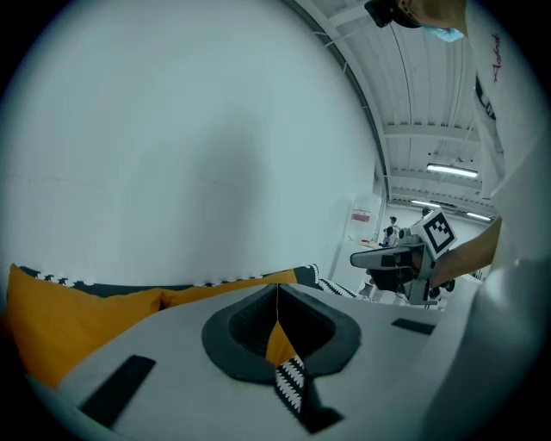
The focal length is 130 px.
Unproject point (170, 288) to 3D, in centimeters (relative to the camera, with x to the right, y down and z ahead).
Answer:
(-33.4, 22.9, 31.7)

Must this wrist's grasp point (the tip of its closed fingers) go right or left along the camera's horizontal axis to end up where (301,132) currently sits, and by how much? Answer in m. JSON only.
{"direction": "right", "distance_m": 0.130}

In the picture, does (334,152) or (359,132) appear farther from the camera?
(359,132)

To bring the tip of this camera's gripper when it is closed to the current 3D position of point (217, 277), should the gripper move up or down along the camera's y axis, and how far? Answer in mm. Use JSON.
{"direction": "down", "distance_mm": 182}

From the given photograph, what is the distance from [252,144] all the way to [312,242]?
68.8 centimetres

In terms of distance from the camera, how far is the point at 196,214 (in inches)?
14.86

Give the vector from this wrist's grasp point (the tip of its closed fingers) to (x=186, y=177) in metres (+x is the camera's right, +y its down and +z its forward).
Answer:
(-0.277, -0.169, 0.229)

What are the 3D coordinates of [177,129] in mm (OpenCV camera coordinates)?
(-292, -258, 289)

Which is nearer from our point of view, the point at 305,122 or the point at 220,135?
the point at 220,135

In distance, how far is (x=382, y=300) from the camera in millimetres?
1444

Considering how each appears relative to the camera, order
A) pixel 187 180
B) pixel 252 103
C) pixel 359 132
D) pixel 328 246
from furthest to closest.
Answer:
pixel 359 132
pixel 328 246
pixel 252 103
pixel 187 180

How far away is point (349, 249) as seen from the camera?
1081 mm

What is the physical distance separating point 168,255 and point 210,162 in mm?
324

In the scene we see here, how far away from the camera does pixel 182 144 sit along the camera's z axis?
1.014 feet

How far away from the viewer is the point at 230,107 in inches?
14.68

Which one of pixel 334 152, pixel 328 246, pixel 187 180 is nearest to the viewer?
pixel 187 180

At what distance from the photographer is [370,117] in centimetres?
146.6

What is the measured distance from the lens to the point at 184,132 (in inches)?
11.99

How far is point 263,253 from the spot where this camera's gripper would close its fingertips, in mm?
495

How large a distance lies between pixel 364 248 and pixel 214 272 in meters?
1.134

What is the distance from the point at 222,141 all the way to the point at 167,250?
1.290ft

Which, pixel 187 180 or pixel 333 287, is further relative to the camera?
pixel 333 287

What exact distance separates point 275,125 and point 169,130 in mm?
421

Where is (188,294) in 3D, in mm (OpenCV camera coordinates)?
(-243, 216, 289)

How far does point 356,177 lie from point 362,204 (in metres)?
0.396

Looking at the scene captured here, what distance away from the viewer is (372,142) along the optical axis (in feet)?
5.684

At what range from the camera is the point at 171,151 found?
295 mm
